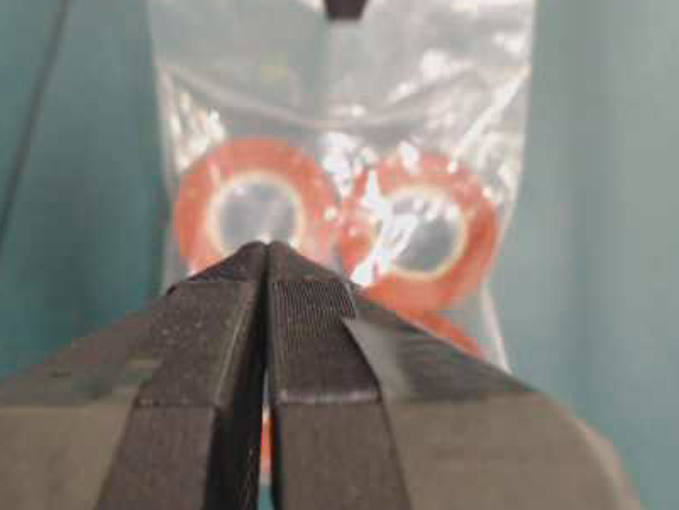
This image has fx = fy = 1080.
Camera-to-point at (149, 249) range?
391 mm.
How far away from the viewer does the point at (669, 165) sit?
431 mm.
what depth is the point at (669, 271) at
401 mm.
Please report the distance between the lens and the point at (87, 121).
426 mm.
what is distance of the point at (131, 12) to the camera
464 mm.
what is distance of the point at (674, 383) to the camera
374 mm.
